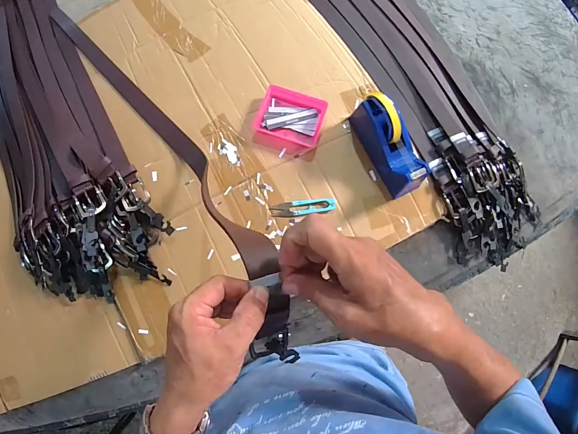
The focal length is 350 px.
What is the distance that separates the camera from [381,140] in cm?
52.1

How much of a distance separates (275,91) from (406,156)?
243mm

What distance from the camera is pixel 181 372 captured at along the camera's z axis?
24.3 centimetres

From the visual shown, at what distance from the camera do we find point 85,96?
1.906 ft

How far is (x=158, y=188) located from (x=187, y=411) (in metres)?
0.409

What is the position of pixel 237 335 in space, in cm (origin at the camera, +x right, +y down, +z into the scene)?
(-3.9, 9.2, 25.8)

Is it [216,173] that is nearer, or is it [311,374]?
[311,374]

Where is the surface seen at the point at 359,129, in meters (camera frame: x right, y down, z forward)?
(0.122, -0.147, 0.569)

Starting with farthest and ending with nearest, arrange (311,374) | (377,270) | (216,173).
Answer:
(216,173), (311,374), (377,270)

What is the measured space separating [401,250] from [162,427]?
453 millimetres

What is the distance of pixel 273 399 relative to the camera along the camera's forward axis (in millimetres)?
326

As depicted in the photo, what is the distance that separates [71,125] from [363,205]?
21.76 inches

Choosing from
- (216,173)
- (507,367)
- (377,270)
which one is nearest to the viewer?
(377,270)

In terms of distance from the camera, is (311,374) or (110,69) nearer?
(311,374)

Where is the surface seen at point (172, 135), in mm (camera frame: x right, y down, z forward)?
(-200, -147, 575)

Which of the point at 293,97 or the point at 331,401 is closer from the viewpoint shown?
the point at 331,401

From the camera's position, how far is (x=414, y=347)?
9.46 inches

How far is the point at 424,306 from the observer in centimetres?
24.4

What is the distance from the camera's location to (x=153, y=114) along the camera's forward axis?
58.2 cm

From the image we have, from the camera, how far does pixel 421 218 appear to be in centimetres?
56.1

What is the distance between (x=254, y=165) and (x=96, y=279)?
335 mm

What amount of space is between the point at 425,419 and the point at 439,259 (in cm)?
105.3

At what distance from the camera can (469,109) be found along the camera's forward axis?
1.927 ft
